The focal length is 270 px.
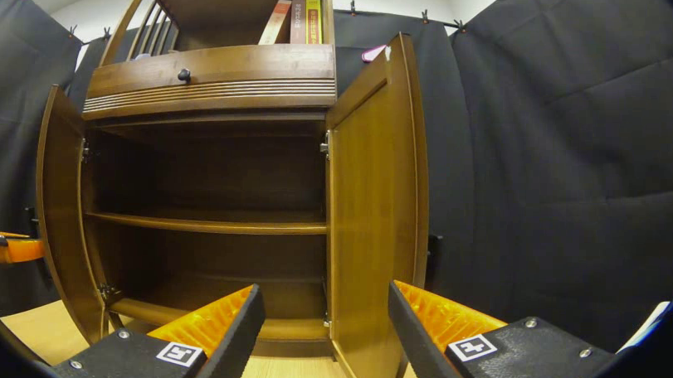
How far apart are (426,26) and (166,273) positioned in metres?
1.70

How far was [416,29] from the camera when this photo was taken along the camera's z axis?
106.0cm

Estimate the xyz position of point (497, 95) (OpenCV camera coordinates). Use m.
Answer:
(0.678, -0.412, 0.890)

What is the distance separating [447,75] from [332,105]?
3.016 ft

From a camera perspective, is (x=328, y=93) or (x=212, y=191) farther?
(x=212, y=191)

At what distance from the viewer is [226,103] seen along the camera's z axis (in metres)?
0.42

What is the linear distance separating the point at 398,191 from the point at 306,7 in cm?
73.9

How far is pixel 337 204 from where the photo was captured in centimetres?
44.2

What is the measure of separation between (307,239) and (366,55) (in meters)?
0.88

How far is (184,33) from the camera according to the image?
0.77 meters

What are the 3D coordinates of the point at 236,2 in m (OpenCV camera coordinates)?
(-0.345, -0.738, 0.666)

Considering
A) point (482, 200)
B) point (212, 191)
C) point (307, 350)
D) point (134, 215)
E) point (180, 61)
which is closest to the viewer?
point (180, 61)

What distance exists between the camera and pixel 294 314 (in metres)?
0.61

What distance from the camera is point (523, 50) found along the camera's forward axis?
0.69 metres

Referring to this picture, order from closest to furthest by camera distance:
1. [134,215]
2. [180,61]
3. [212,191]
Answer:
[180,61]
[134,215]
[212,191]

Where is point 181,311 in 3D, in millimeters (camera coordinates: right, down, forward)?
(-376, 364, 520)

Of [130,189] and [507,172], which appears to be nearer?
[130,189]

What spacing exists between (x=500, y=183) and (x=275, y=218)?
862mm

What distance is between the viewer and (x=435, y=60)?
1.05 m

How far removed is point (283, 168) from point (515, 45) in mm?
1051

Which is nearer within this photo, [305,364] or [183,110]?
[183,110]

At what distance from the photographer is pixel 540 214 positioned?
0.71 metres

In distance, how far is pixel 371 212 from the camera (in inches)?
11.09
